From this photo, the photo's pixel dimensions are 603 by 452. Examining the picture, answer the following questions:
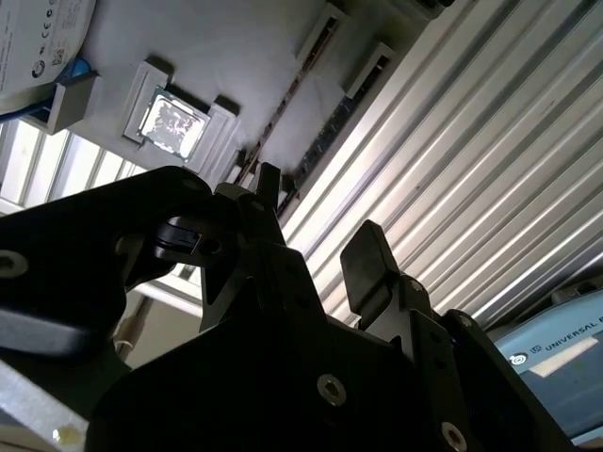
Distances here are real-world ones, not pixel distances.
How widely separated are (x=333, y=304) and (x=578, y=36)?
27.0 cm

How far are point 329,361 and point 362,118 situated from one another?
21.5 cm

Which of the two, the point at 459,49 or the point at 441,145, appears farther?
the point at 441,145

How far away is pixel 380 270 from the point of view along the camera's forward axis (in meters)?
0.131

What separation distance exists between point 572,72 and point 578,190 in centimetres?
9.6

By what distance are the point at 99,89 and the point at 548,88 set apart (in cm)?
29.9

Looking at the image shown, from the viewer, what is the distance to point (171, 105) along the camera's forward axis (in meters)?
0.235

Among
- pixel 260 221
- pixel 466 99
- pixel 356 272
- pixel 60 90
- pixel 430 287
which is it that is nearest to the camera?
pixel 260 221

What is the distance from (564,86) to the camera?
0.819 ft

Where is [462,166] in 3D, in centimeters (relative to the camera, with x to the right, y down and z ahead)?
(12.2, -4.5, 28.0)

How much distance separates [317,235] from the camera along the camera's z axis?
31.1cm

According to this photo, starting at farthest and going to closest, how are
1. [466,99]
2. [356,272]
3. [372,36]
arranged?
[466,99] > [372,36] > [356,272]

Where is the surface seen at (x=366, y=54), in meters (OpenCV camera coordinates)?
(0.041, -0.107, 0.231)

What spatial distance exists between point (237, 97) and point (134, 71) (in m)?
0.066

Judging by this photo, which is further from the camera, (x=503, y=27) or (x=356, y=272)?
(x=503, y=27)

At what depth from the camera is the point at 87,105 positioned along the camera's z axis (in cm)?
24.5

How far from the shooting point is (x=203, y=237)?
0.103 metres

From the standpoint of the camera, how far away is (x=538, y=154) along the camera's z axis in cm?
27.5

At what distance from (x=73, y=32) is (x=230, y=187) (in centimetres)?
15.9

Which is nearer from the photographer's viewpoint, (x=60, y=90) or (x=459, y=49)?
(x=60, y=90)

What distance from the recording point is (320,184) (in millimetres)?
284

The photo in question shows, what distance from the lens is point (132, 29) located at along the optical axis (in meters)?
0.222

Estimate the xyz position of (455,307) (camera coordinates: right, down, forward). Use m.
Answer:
(0.149, 0.079, 0.356)
